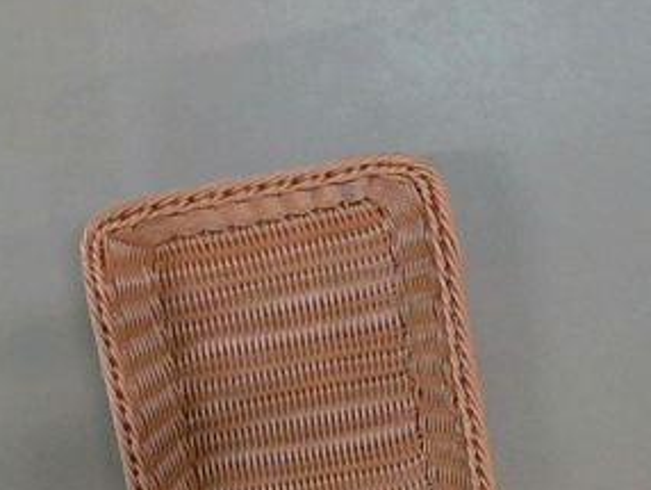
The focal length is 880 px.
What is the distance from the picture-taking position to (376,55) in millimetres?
615

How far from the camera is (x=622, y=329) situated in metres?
0.633

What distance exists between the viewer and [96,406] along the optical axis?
64.3cm

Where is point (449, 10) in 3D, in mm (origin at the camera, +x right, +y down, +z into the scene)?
(85, -162, 611)

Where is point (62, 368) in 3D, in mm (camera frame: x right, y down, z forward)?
(-192, 90, 640)

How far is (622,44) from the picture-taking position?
61.2cm

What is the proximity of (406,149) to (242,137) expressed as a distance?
116 mm

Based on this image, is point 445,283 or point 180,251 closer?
point 445,283

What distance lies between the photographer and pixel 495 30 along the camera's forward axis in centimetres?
61.2

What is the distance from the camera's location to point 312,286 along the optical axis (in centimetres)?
62.7

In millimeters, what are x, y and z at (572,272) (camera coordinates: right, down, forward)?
(175, 19, 629)

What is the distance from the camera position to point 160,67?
61.8 cm

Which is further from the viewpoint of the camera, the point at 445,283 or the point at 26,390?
the point at 26,390

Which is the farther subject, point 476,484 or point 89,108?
point 89,108

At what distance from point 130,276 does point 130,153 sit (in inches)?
3.49

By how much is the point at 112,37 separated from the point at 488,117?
269mm

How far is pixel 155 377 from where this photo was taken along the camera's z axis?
617 millimetres

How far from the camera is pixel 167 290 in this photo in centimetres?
63.0

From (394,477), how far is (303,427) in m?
0.076

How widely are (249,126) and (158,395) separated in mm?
199

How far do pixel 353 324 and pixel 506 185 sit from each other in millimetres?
146
